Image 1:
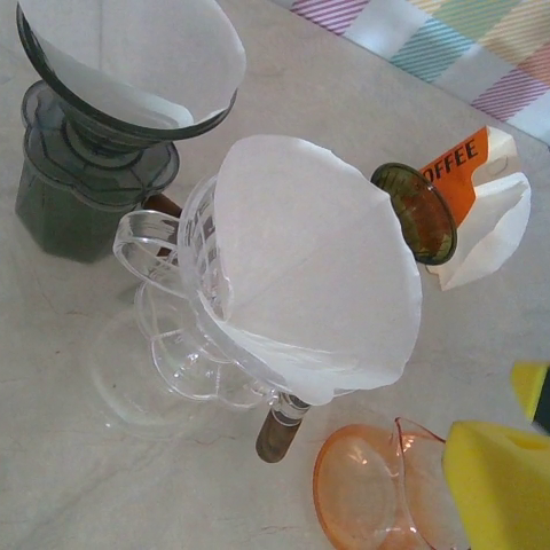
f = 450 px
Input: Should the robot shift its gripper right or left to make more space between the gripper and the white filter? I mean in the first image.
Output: Right
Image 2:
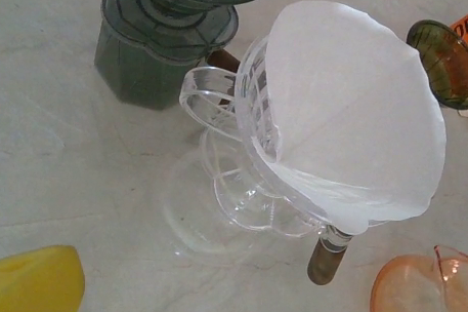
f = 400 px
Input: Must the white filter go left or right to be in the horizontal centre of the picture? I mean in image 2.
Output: Left
